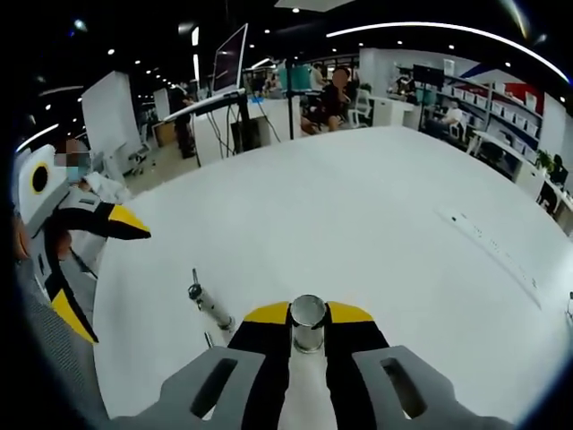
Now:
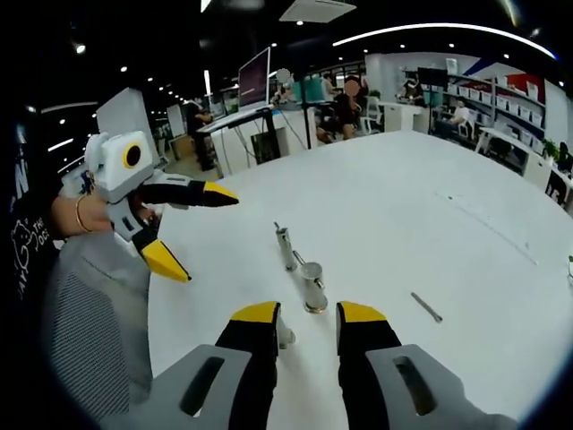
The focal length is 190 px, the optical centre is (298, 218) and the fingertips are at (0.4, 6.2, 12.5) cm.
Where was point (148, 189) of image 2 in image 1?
[62, 214]
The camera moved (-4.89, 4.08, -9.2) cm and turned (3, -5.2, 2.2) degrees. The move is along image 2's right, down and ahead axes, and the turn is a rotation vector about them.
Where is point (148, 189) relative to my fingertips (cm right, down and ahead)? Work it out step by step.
Same point in image 1: (62, 214)
Lens distortion: too large to triangulate
Depth by eye ≈ 17.7 cm
Right of the camera ≈ -18.5 cm
Down from the camera ≈ -3.6 cm
From the fingertips = (right, down, depth) - fingertips = (-18.5, -3.6, 17.7) - (0.4, 6.2, 12.5) = (-18.9, -9.8, 5.2) cm
Would closing now pinch that exact spot? no
